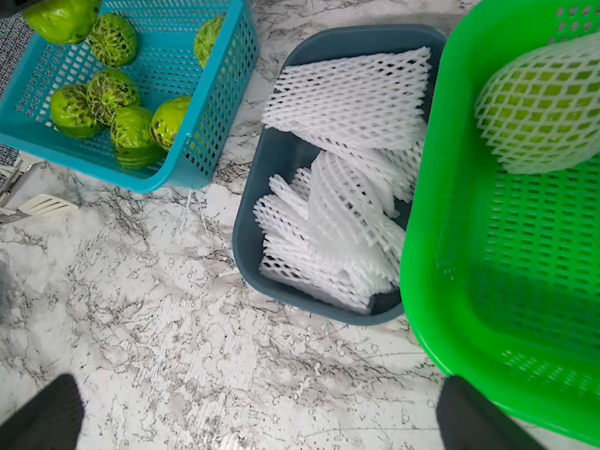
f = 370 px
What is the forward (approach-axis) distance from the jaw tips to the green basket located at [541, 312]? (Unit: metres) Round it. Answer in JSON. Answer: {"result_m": 0.15}
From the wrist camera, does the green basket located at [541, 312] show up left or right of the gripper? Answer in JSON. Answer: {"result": "right"}
